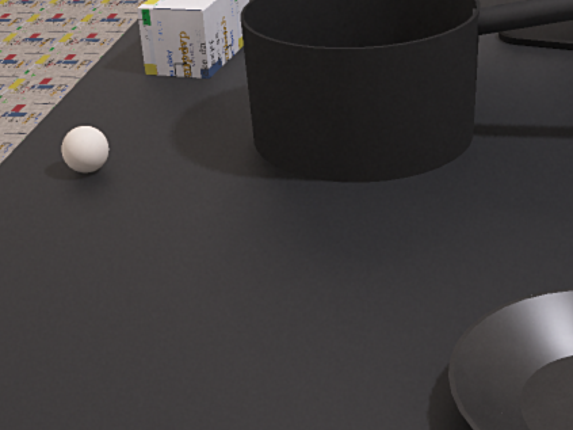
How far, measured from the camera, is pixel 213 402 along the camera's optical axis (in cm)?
62.3

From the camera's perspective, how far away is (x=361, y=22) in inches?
39.06

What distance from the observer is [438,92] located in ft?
2.748

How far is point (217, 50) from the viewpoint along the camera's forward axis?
1.092m

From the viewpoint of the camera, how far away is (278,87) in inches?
33.33

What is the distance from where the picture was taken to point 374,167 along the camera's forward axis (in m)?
0.851

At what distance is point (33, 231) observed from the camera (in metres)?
0.819

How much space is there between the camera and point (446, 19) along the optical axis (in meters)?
0.947

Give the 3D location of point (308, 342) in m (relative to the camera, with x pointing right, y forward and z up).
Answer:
(0.014, 0.669, -0.080)

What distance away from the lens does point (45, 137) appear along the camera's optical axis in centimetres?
97.6

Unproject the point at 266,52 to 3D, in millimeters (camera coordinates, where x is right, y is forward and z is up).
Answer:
(-16, 841, 129)
